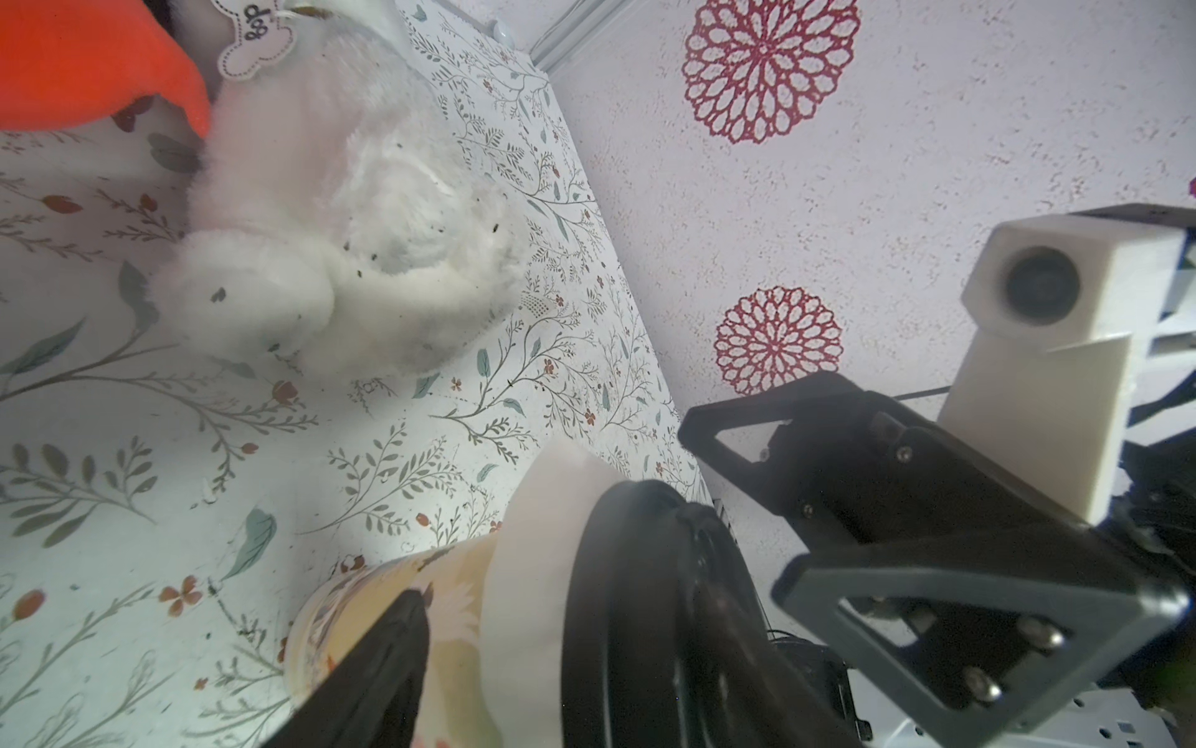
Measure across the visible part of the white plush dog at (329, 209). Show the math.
Real span ≈ 11.3 cm
Edge pixels: (163, 312), (450, 136)
Span in pixels = √((450 - 163)² + (312 - 136)²) = 337 px
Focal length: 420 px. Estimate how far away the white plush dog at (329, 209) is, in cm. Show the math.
Distance from the camera = focal length · real span / span in pixels = 420 · 11.3 / 337 = 14.1 cm
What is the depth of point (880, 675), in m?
0.114
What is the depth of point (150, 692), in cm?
14.7
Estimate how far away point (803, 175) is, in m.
0.560
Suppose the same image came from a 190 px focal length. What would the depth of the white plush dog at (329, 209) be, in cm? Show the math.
Distance from the camera = focal length · real span / span in pixels = 190 · 11.3 / 337 = 6.4 cm
